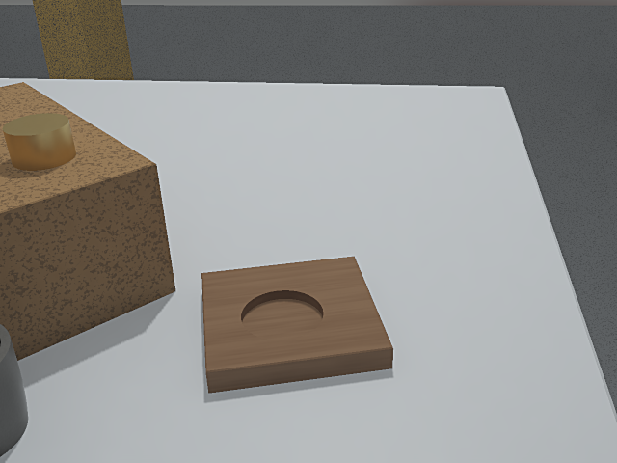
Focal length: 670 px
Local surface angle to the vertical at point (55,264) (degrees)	0
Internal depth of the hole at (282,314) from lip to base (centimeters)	0.5
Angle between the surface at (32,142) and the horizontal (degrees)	90
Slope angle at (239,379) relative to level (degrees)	90
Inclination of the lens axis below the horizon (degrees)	30
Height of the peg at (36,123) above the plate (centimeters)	1.6
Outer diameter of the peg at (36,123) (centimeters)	2.7
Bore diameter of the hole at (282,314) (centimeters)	3.5
